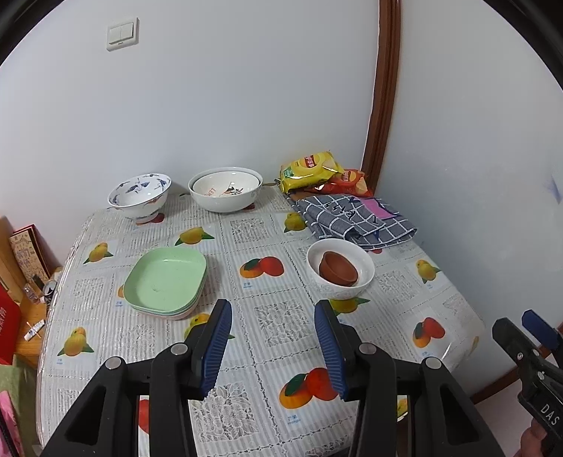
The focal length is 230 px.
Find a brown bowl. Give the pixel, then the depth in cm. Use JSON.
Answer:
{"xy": [337, 268], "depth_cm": 37.7}

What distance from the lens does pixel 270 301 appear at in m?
0.37

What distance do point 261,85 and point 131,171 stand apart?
44.8cm

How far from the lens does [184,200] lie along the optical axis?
619 millimetres

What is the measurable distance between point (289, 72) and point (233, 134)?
10.09 inches

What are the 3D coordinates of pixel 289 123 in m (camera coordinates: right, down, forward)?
(0.027, -0.326, 0.659)

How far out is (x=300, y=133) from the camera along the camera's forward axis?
68.8 cm

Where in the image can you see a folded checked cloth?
(352, 220)

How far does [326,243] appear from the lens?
42.6cm

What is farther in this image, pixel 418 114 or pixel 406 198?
pixel 406 198

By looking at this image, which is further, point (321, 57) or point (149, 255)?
point (321, 57)

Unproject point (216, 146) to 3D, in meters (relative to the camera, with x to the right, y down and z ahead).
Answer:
(-0.187, -0.243, 0.621)

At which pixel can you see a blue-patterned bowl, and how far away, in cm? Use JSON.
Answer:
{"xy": [139, 196], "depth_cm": 56.6}

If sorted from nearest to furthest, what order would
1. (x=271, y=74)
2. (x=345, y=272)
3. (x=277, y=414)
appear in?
1. (x=277, y=414)
2. (x=345, y=272)
3. (x=271, y=74)

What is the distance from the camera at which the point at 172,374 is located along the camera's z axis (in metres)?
0.06

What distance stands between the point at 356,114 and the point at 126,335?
88.0cm

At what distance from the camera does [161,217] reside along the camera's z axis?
54.4 centimetres

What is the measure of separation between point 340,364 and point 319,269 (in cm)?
31.4

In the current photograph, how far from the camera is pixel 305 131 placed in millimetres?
691

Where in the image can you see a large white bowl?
[224,193]

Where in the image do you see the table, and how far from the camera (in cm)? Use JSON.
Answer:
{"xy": [269, 356], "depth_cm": 28.9}

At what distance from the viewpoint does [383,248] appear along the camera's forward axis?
20.10 inches
